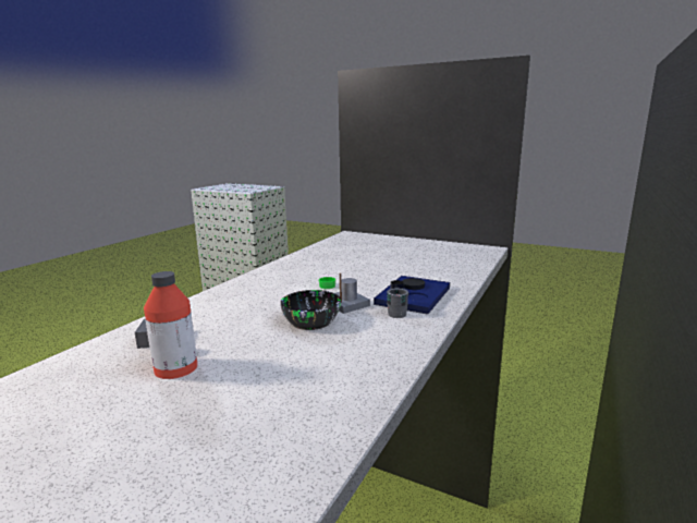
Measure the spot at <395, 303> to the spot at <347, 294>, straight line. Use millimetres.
approx. 103 mm
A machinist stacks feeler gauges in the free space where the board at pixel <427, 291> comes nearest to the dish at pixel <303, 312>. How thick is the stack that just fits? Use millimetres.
approx. 88 mm
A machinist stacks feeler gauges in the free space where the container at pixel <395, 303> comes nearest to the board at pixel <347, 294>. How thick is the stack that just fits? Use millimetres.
approx. 47 mm
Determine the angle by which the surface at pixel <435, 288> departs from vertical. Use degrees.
approx. 89°
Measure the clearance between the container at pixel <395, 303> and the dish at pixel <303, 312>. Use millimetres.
approx. 88 mm
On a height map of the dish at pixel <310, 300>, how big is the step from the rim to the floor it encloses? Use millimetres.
approx. 34 mm
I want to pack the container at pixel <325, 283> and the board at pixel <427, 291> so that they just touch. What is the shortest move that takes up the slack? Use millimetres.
approx. 118 mm
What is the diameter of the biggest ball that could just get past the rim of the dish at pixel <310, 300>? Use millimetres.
approx. 101 mm
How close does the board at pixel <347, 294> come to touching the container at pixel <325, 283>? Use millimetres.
approx. 57 mm
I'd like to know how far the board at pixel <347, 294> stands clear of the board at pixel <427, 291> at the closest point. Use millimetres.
approx. 8 mm
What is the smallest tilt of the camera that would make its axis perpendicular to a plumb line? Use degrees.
approx. 17°
